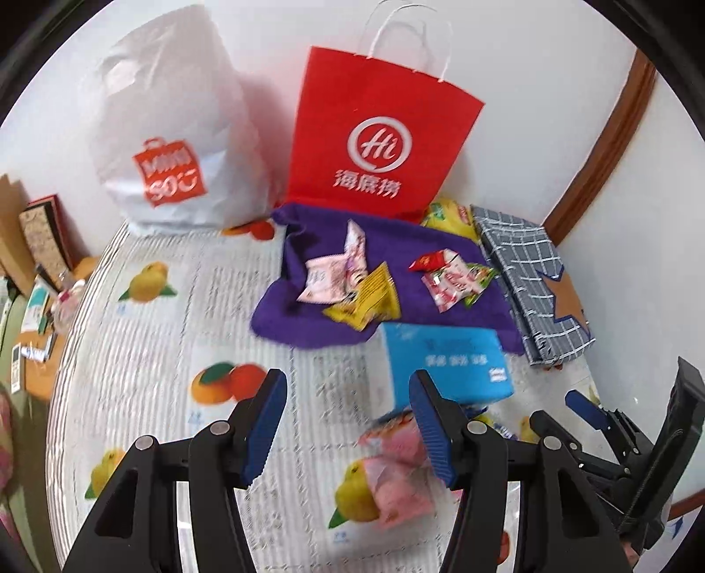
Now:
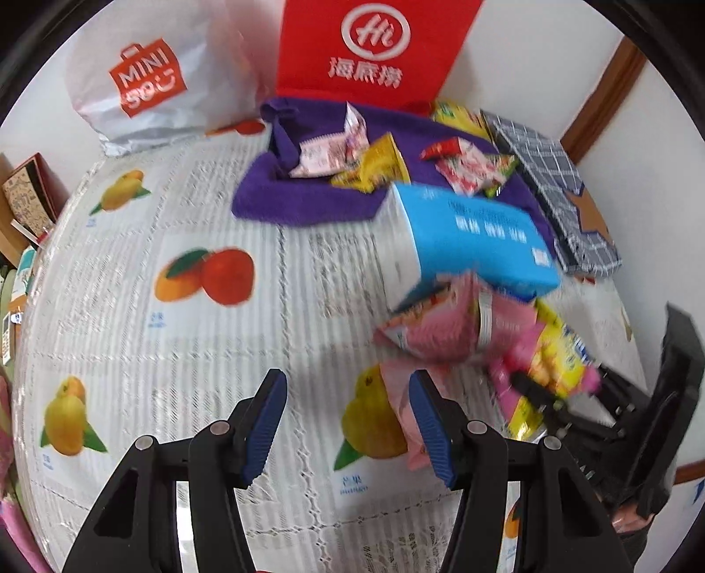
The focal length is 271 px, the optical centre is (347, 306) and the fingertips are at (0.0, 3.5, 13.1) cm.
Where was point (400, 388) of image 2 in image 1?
[377, 475]
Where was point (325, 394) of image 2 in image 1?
[323, 479]
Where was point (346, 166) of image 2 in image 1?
[345, 296]
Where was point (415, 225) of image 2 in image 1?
[394, 364]
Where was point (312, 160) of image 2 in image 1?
[317, 286]
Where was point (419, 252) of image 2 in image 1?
[395, 385]
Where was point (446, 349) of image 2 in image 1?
[408, 458]
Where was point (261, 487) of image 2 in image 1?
[278, 537]
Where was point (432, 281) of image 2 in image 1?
[402, 408]
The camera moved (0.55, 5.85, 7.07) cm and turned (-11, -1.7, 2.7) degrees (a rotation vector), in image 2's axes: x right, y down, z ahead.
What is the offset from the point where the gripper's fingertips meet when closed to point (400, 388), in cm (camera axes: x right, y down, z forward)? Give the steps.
Same point in image 1: (377, 475)
Lens distortion: too large to triangulate
Estimated depth ~ 16.9 cm
Right of the camera ~ 3.4 cm
Down from the camera ~ 5.4 cm
Offset = (right, down, depth) - fingertips = (3.4, 5.4, 16.9) - (0.0, 3.5, 13.1) = (3.4, 1.9, 3.8) cm
Would closing now pinch that exact spot? no
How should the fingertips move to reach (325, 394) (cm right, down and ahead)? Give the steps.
Same point in image 1: (323, 479)
Lens distortion: too large to triangulate
Estimated depth ~ 16.6 cm
Right of the camera ~ -1.4 cm
Down from the camera ~ 5.6 cm
Offset = (right, down, depth) - fingertips = (-1.4, 5.6, 16.6) - (0.0, 3.5, 13.1) = (-1.4, 2.1, 3.5) cm
Would closing now pinch that exact spot? no
